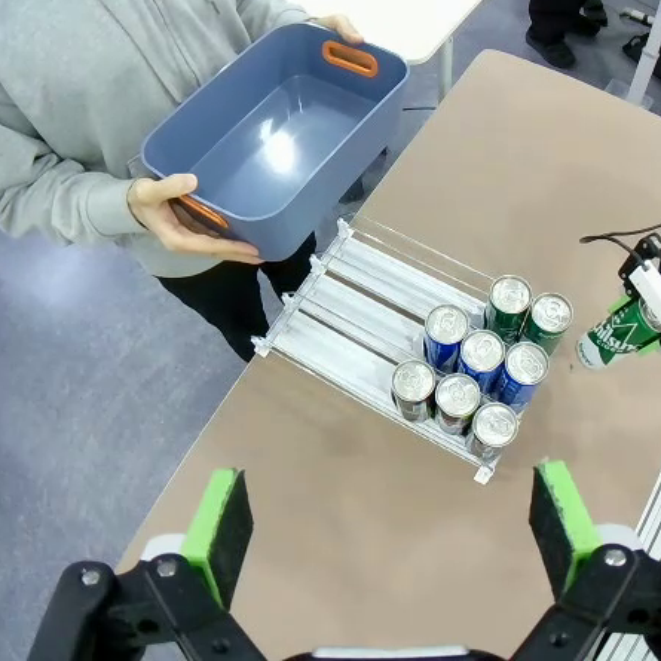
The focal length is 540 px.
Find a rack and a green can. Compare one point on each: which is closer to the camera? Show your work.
Rack: pixel (354, 320), depth: about 77.8 cm
Green can: pixel (510, 297), depth: about 63.0 cm
Comparison: 63.0 < 77.8
Closer: green can
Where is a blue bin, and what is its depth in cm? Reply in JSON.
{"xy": [278, 134], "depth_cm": 63.9}
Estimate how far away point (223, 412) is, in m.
0.739
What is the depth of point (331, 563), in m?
0.644
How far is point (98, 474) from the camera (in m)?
1.574
